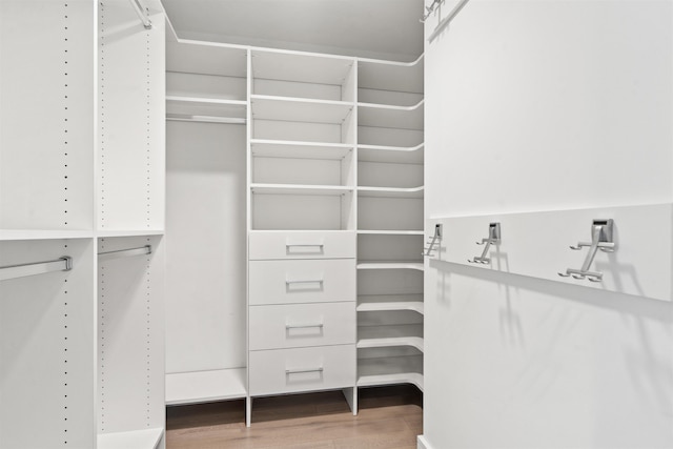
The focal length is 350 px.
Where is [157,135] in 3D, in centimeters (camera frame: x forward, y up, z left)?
(165, 42, 83)

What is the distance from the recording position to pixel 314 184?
2.48 metres

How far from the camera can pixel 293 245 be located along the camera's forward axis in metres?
2.03

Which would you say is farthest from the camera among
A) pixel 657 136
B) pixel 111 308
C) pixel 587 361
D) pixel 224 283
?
pixel 224 283

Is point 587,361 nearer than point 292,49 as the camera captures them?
Yes

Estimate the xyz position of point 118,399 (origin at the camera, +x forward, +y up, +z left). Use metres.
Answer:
(1.62, -0.80, 1.00)

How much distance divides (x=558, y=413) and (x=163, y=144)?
1801mm

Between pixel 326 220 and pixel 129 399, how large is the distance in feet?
4.85

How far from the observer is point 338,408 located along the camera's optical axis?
87.0 inches

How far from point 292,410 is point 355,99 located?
194 centimetres

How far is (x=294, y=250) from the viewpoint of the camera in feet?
6.69

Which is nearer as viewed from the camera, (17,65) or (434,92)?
(17,65)

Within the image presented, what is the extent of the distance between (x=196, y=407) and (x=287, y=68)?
220 centimetres

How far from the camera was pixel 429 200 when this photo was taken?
5.57 feet

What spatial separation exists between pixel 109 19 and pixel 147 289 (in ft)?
3.91

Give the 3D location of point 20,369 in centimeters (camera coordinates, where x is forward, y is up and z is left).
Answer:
(88, -36, 78)

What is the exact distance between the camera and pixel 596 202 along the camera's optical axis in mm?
823

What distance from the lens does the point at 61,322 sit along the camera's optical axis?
90 cm

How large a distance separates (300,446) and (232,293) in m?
1.01

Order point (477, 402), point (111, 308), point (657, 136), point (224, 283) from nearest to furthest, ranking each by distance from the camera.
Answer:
point (657, 136), point (477, 402), point (111, 308), point (224, 283)

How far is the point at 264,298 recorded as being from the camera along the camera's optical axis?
2008 millimetres

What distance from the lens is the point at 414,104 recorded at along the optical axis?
8.69ft

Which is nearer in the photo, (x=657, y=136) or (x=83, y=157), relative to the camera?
(x=657, y=136)
